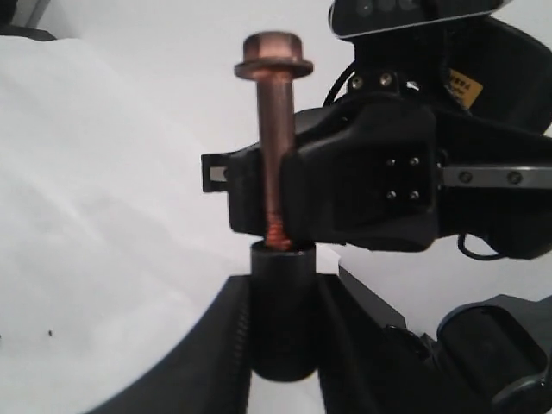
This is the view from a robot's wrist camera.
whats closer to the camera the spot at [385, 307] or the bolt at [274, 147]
That would be the bolt at [274, 147].

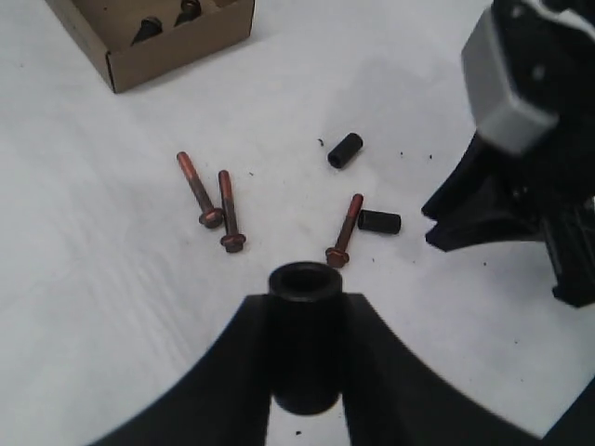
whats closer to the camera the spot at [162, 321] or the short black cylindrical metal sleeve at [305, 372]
That would be the short black cylindrical metal sleeve at [305, 372].

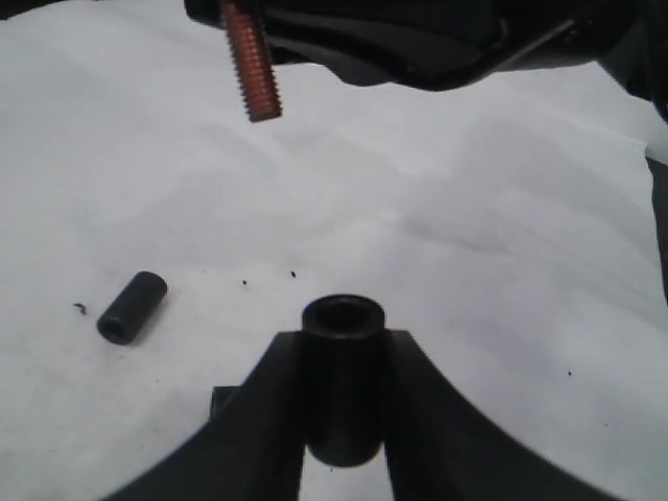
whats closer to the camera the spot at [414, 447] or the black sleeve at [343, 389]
That would be the spot at [414, 447].

